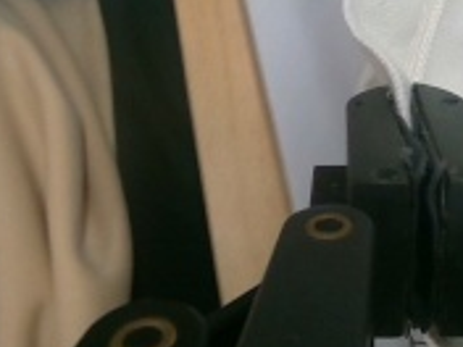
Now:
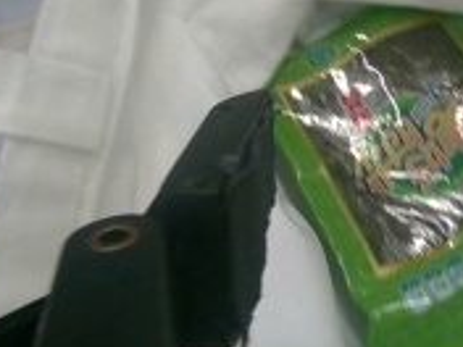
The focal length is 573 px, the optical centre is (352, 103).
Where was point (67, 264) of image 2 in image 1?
on the gripper
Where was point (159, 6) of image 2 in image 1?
out of view
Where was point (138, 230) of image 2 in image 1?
on the gripper
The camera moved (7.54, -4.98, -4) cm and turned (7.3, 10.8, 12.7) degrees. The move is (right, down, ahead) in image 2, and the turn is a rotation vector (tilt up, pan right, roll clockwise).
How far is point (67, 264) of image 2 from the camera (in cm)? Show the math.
Same point in image 1: it moves with the camera, so can't triangulate
Estimated depth ≈ 6.5 cm
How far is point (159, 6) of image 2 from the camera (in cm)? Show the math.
Same point in image 1: out of view, so can't triangulate
Estimated depth ≈ 22.5 cm
